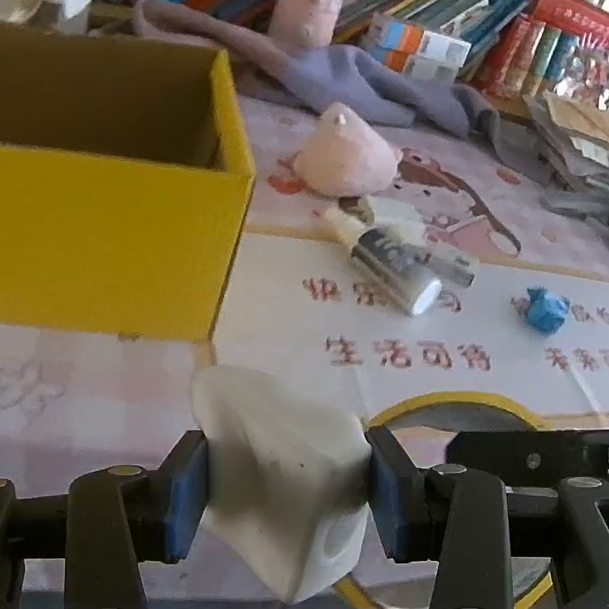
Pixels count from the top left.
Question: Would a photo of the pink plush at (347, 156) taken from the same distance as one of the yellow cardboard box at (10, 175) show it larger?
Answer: no

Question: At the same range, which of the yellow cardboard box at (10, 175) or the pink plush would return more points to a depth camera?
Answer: the yellow cardboard box

